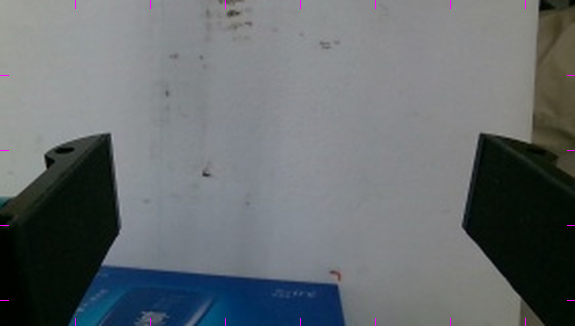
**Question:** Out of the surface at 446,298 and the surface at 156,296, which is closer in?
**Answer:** the surface at 156,296

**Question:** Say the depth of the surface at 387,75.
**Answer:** 14.1 inches

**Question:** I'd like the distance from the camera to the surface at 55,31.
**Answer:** 14.4 inches

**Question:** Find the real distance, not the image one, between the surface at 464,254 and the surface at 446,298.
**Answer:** 1.5 inches

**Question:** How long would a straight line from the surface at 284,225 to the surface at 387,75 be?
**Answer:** 5.8 inches

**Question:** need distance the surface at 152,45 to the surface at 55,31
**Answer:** 3.5 inches

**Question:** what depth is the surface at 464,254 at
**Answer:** 14.4 inches

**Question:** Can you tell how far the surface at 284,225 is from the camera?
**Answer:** 14.5 inches

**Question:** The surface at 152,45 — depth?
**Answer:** 14.3 inches

